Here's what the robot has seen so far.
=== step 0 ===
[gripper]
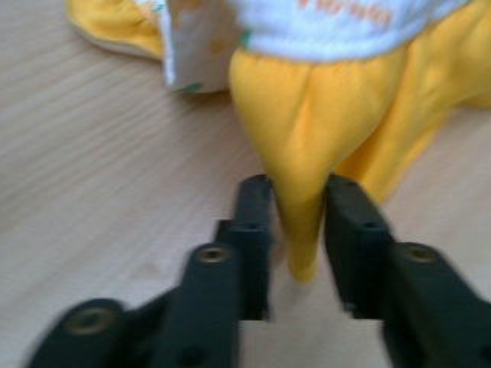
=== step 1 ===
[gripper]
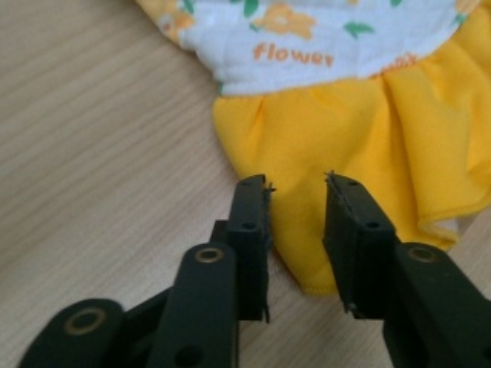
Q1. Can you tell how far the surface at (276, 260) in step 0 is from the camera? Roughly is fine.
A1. 137 millimetres

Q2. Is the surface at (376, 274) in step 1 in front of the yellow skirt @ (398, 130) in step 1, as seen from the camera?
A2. yes

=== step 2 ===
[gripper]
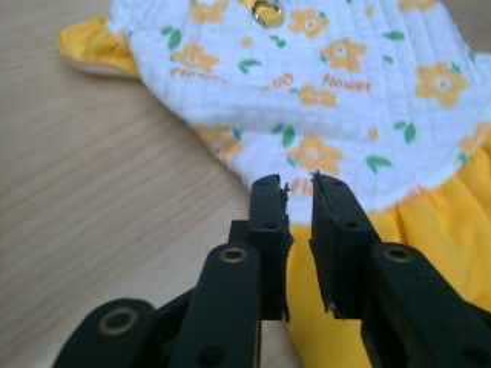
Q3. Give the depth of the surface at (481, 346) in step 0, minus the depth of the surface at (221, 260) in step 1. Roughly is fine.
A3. -23 millimetres

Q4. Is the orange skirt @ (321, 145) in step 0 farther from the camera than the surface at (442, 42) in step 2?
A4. no

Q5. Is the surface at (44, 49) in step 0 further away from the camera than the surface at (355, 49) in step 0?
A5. yes

